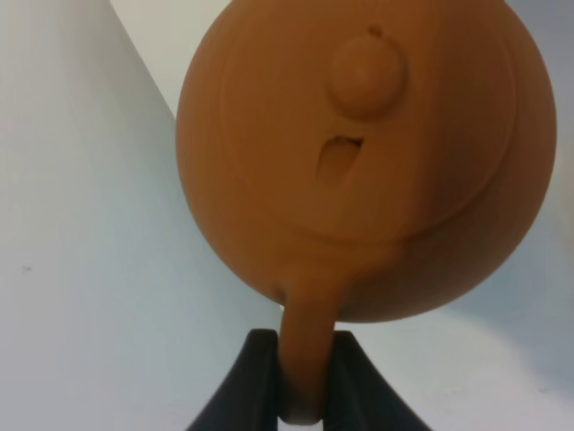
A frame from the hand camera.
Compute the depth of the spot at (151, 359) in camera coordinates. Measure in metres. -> 0.384
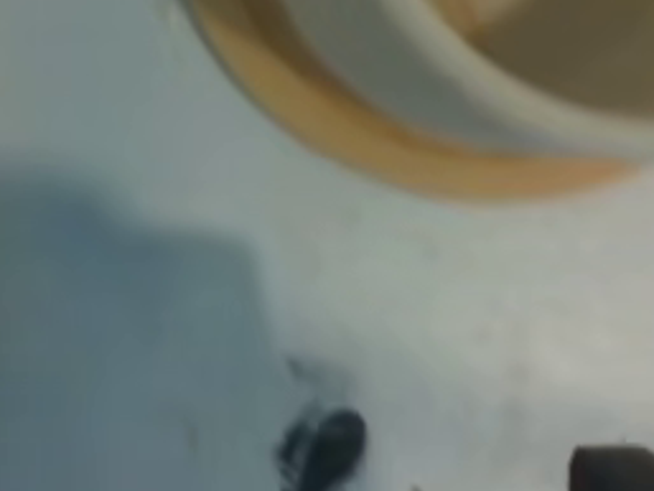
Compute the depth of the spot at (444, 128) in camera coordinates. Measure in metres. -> 0.153
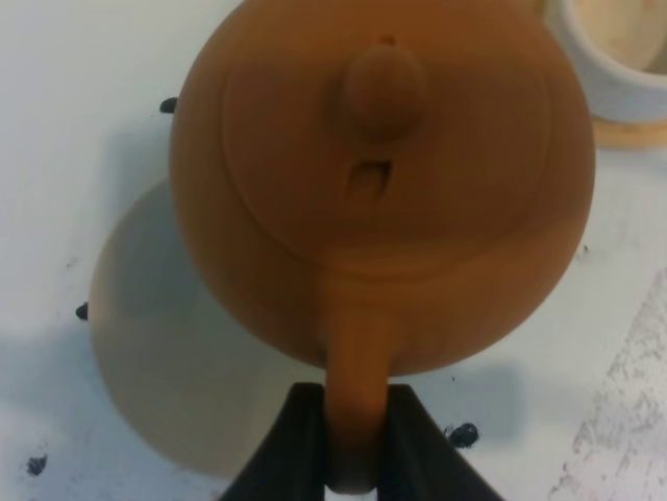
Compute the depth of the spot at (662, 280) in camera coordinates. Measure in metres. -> 0.195
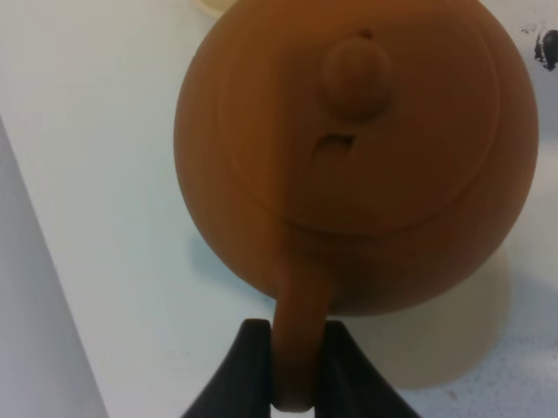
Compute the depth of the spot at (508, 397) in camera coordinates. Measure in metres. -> 0.211
